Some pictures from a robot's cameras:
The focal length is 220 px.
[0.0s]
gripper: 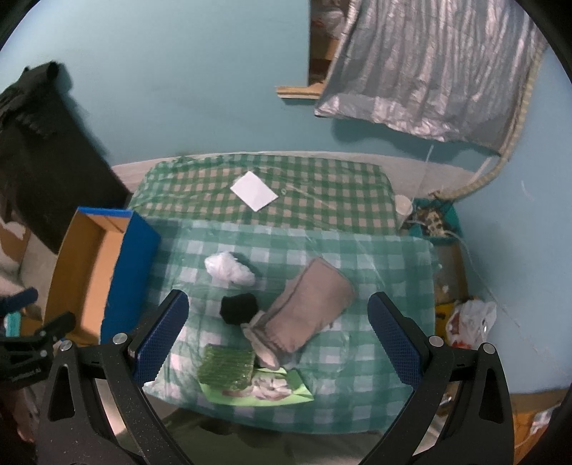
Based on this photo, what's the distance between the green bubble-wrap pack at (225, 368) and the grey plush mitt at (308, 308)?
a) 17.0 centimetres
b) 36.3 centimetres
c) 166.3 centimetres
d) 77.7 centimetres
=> a
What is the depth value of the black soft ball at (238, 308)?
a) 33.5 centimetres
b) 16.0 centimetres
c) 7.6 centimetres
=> a
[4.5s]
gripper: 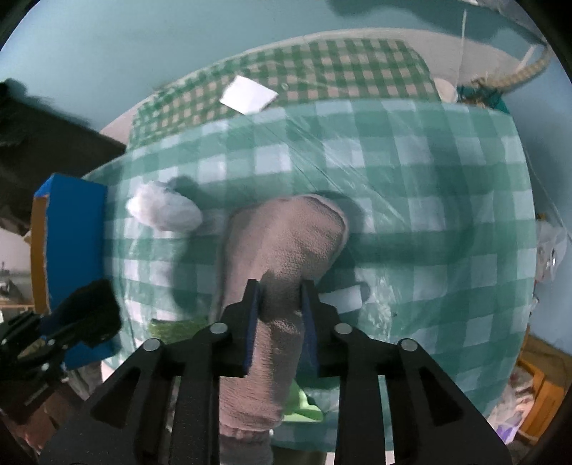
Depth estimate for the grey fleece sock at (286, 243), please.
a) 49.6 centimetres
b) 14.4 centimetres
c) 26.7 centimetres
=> b
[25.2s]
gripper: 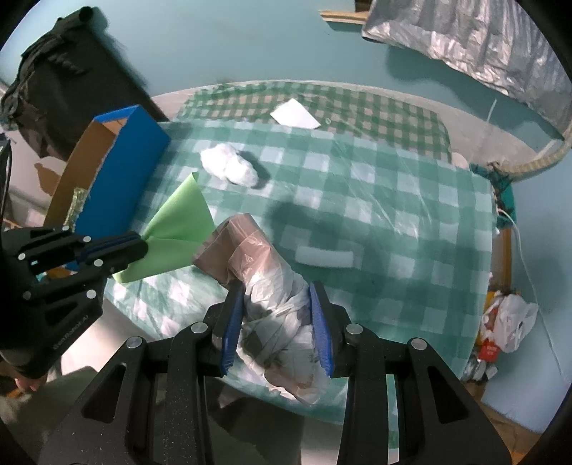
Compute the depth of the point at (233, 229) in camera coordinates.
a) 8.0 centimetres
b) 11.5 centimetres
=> b
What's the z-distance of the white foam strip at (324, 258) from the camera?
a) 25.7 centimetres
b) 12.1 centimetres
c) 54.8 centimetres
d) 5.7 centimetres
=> a
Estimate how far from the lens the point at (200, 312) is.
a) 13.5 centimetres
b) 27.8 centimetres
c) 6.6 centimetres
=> b
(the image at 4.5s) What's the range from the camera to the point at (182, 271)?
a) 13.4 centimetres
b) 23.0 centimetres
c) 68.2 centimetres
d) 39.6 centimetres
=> b
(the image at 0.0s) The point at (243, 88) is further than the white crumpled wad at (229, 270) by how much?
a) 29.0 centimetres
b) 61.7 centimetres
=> a
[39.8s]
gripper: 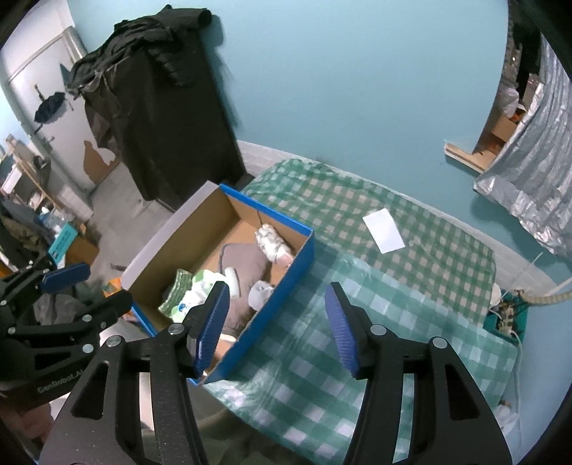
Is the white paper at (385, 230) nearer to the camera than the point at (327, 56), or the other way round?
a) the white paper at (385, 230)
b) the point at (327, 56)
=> b
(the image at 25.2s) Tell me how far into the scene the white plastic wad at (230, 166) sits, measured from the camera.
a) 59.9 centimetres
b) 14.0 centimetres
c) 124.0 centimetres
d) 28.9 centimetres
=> d
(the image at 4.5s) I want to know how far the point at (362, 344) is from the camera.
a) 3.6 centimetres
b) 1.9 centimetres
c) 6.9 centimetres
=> c
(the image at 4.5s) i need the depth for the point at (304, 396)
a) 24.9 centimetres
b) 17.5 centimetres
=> b
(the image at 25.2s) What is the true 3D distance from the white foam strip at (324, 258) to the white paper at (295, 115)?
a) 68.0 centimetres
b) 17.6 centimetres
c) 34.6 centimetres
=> a
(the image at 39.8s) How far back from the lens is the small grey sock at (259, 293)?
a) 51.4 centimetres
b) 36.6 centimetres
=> b
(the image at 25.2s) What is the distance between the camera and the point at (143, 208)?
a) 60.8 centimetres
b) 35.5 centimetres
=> b
